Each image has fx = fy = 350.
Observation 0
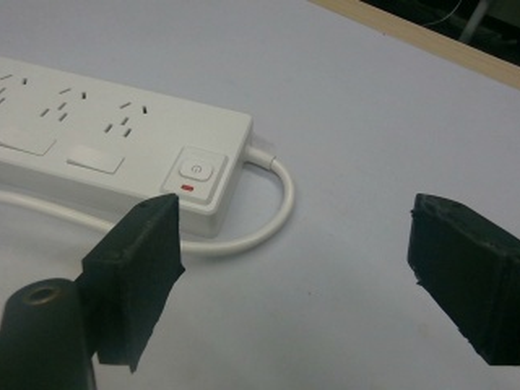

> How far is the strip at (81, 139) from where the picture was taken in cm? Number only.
21
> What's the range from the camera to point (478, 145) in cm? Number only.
27
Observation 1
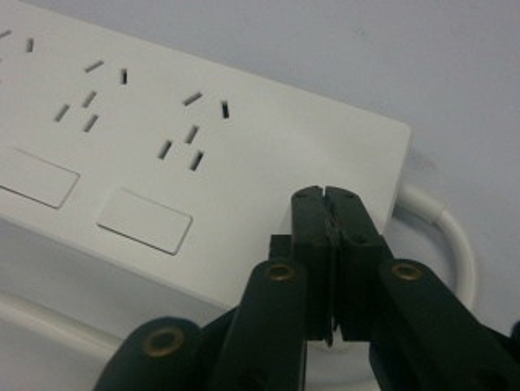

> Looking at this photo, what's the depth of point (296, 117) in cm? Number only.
13
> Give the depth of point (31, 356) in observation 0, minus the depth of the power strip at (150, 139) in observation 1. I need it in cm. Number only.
-8
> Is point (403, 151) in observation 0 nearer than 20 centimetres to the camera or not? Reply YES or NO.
NO.
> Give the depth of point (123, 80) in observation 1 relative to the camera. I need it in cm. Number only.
15
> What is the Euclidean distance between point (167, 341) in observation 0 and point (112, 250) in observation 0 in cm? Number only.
12
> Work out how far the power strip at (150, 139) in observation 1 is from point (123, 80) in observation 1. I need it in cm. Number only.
3
